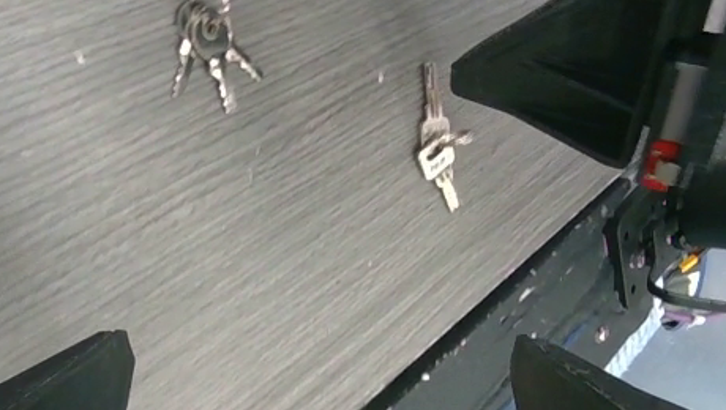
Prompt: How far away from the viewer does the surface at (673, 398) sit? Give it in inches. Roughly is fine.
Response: The surface at (673, 398) sits about 22 in away.

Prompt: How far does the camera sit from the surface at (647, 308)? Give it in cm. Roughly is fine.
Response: Looks like 49 cm.

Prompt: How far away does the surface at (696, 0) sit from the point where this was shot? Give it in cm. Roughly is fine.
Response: Its depth is about 21 cm.

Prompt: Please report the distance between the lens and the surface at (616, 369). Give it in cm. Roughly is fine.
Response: The depth is 47 cm.

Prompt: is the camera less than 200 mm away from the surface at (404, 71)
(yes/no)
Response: no

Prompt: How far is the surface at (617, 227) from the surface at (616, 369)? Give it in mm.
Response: Around 104 mm, point to point.

